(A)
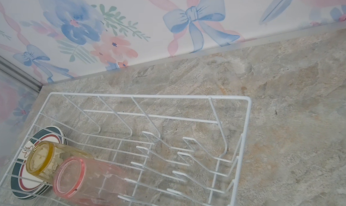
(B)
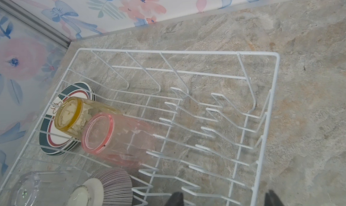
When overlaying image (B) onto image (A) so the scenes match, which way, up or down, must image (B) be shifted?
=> Down
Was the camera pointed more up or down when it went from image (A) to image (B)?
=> Down
